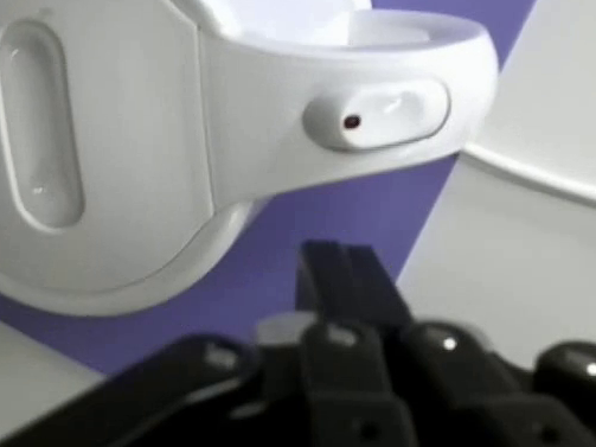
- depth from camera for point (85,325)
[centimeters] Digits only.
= 48.6
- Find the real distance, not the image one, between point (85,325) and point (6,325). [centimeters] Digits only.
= 5.3
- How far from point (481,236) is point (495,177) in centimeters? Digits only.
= 3.0
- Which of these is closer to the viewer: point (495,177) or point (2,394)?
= point (495,177)
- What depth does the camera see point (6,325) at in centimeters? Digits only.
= 49.8
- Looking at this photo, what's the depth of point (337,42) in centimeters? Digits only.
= 30.9
